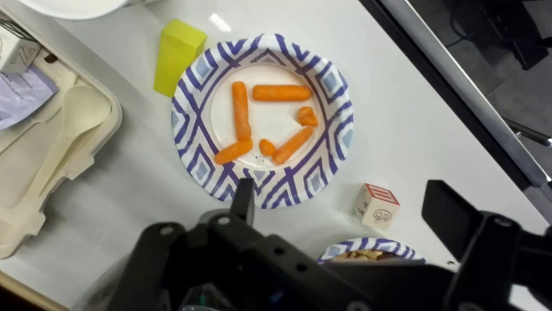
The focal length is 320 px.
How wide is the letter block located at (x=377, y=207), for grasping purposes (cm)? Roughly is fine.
Around 4 centimeters
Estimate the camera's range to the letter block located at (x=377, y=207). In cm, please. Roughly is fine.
Around 30 centimeters
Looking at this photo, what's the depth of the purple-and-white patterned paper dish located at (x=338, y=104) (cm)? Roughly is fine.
Around 25 centimeters
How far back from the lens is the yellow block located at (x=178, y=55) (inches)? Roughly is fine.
Around 10 inches
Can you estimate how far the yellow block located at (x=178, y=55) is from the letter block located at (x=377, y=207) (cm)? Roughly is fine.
Around 22 centimeters
